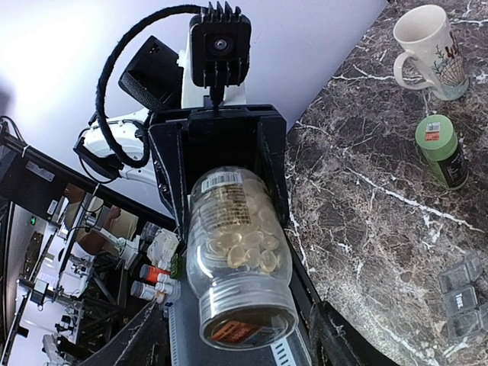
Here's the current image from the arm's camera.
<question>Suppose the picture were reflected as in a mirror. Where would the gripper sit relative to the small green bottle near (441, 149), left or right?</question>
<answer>right</answer>
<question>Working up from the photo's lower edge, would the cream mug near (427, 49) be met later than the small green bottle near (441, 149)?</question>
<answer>yes</answer>
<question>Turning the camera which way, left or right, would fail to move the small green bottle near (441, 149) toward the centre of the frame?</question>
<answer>left</answer>
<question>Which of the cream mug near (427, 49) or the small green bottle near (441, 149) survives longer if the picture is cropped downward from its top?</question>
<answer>the small green bottle</answer>
